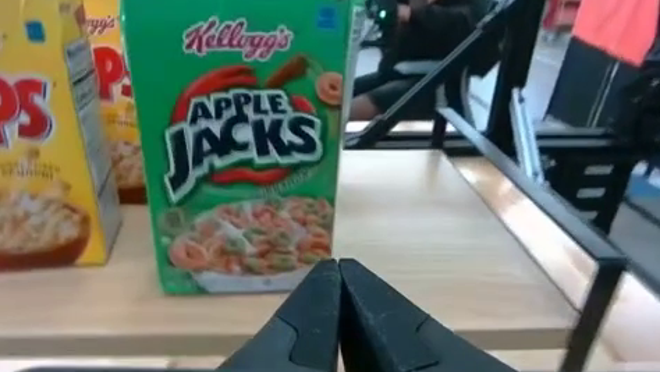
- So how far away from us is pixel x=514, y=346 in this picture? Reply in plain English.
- From the viewpoint of this photo, pixel x=514, y=346 is 18.6 centimeters away.
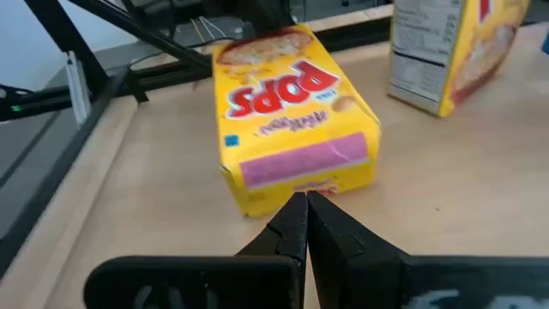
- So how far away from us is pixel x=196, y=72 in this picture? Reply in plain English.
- From the viewpoint of this photo, pixel x=196, y=72 is 57.3 centimeters away.
